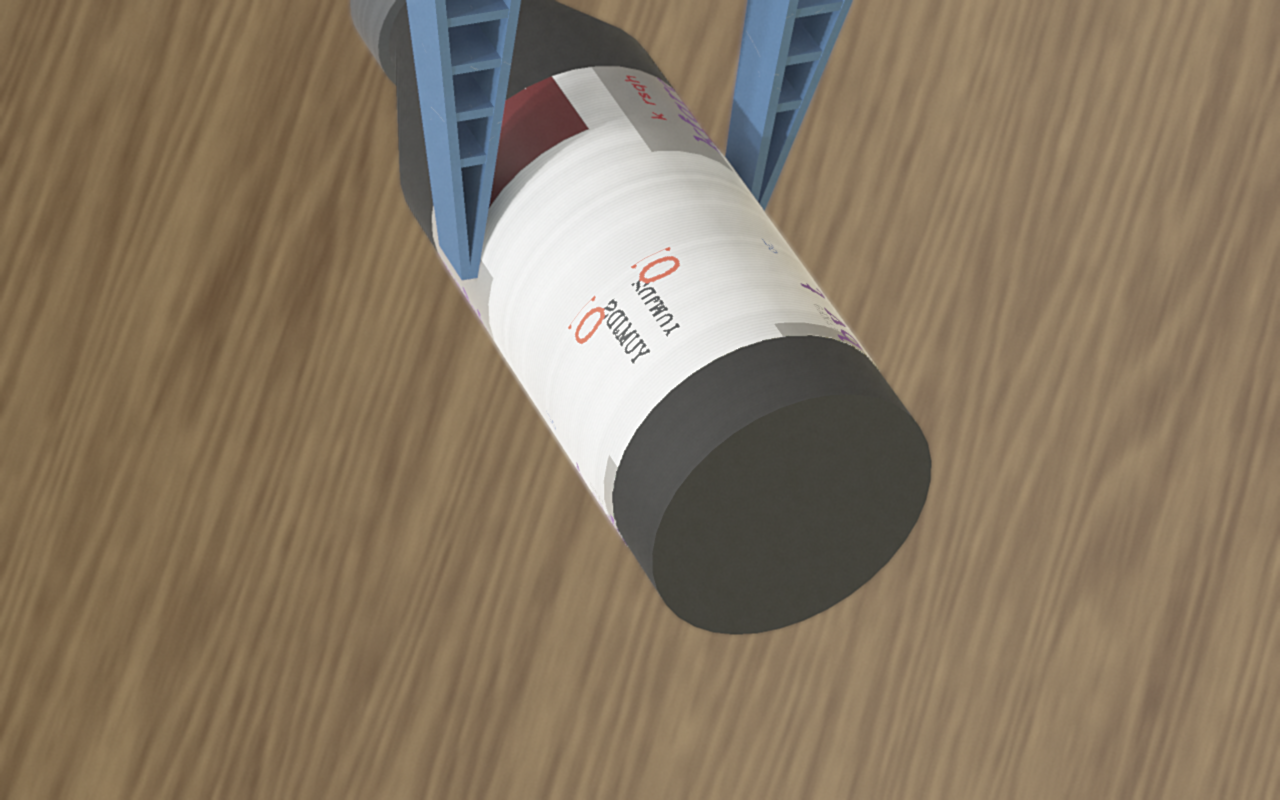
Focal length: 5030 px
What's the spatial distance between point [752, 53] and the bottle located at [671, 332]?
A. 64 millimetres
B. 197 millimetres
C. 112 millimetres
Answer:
A
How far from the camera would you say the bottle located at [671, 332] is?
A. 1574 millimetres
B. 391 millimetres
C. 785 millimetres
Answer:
C
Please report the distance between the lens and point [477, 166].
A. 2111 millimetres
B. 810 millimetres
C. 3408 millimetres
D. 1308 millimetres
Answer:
B
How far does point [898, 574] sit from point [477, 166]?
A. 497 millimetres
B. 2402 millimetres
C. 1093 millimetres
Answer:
C
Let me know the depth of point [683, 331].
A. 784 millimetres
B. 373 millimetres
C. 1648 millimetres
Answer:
A
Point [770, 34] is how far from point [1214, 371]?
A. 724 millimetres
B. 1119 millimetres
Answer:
B
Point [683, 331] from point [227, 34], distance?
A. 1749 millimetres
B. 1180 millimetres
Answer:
B
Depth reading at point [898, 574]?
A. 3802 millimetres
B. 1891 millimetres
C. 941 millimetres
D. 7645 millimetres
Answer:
B
